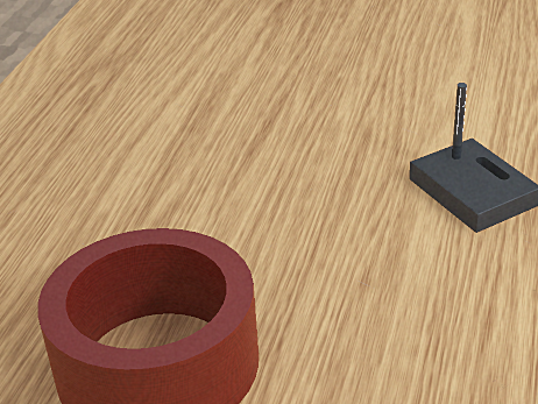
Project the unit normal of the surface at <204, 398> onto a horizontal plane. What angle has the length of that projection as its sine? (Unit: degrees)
Approx. 90 degrees
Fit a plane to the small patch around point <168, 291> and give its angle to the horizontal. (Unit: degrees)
Approx. 90 degrees
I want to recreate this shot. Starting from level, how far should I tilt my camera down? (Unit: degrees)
Approx. 36 degrees
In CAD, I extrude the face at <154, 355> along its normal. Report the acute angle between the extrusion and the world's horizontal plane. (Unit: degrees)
Approx. 90 degrees
